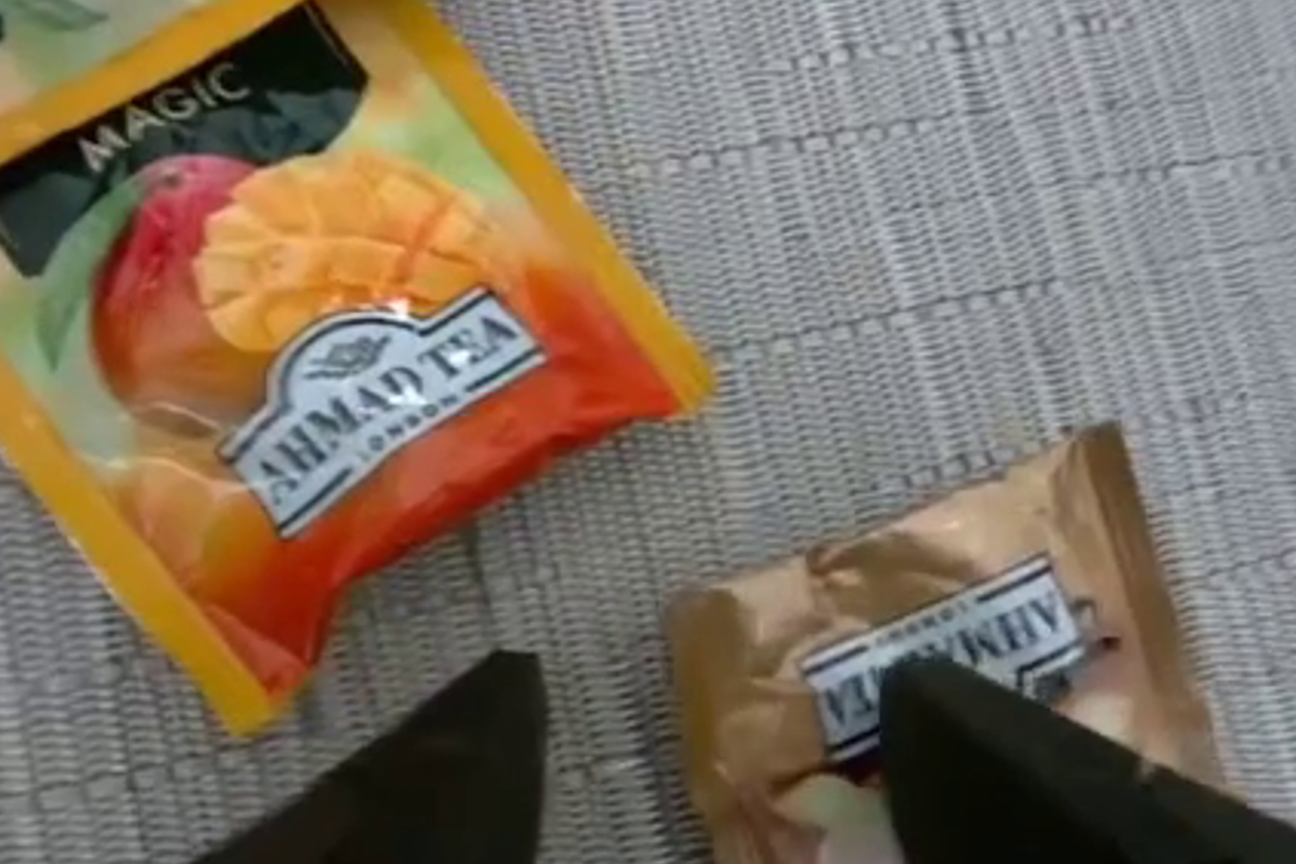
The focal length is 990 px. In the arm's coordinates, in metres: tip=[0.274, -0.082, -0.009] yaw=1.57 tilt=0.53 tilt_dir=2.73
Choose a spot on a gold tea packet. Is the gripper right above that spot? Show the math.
Gold tea packet: pixel (819, 632)
Going straight down, the gripper lands at: (710, 675)
Error right in the picture: about 0.012 m
Error up in the picture: about 0.005 m
Picture right, in the arm's axes = (cos(yaw), sin(yaw)) = (cos(1.57), sin(1.57)) = (0.001, 1.000)
Picture up, in the arm's axes = (-sin(yaw), cos(yaw)) = (-1.000, 0.001)
Move = error right * picture right + error up * picture up = 0.012 * (0.001, 1.000) + 0.005 * (-1.000, 0.001) = (-0.005, 0.012) m
Goal = tip + move = (0.274, -0.082) + (-0.005, 0.012) = (0.269, -0.070) m
Length of the move = sqrt((-0.005)^2 + 0.012^2) = 0.013 m
Lined up (within 0.02 m)? 0.013 < 0.02, so yes
